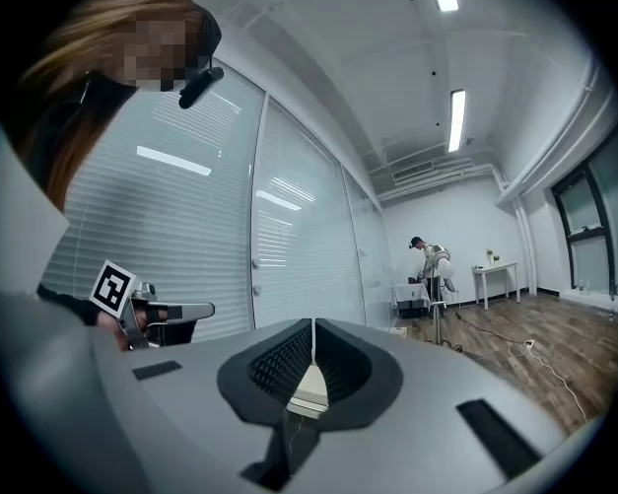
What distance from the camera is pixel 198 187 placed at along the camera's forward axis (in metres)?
0.43

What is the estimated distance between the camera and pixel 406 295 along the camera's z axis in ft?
8.35

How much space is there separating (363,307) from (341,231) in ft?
2.41

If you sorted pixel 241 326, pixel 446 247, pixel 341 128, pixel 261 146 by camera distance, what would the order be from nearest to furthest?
pixel 241 326, pixel 261 146, pixel 341 128, pixel 446 247

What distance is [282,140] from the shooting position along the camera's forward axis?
860 mm

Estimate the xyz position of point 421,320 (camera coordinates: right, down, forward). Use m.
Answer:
(2.140, 1.425, 2.269)

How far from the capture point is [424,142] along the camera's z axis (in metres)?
2.19

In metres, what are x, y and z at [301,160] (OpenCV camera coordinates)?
(-0.060, -0.624, 0.986)

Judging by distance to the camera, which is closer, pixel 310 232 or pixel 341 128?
pixel 310 232

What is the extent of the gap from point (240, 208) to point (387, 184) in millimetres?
3719

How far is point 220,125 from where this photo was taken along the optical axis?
20.09 inches

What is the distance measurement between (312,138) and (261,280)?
52.35 inches

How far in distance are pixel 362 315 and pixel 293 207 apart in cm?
110.2

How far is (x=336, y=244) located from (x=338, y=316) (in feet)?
1.72

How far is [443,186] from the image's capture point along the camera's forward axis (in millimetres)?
2615

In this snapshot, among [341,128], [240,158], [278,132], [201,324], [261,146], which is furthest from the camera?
[341,128]

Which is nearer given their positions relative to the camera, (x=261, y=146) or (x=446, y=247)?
(x=261, y=146)

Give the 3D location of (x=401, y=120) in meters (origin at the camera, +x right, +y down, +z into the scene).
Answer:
(1.561, -2.162, 1.825)

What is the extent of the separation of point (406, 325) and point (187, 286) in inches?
124.32

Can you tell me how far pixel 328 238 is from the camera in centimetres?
105.5

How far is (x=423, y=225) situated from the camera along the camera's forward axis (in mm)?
2908

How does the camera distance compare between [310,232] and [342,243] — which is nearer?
[310,232]

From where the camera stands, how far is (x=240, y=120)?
0.60m
